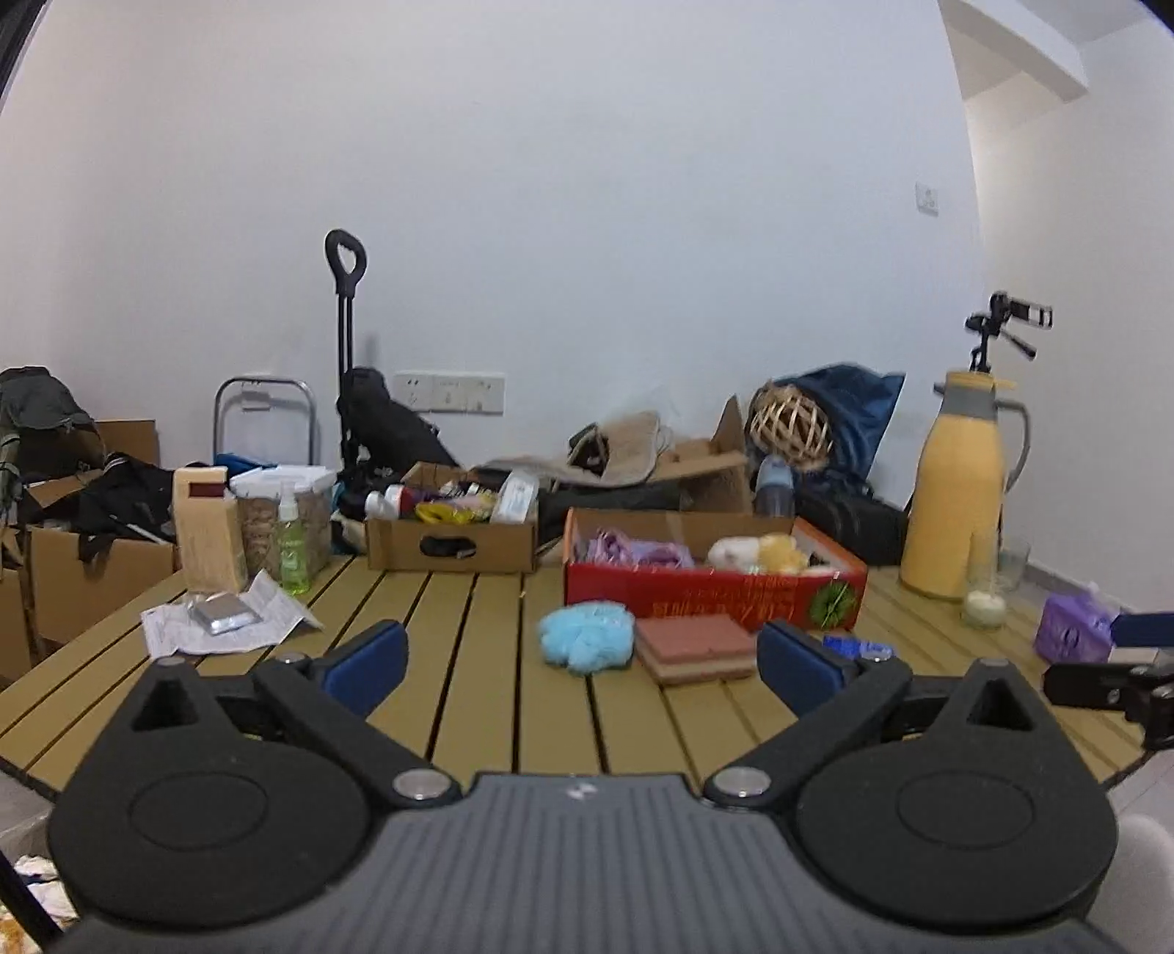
Operator: In image pixel coordinates, with x growing rightward, does the red-brown sponge at (695, 646) have a smaller x value than the green bottle at (294, 544)?
Robot: no
Operator: To centre the green bottle at (294, 544), which direction would be productive to pan, right or left?
Robot: left
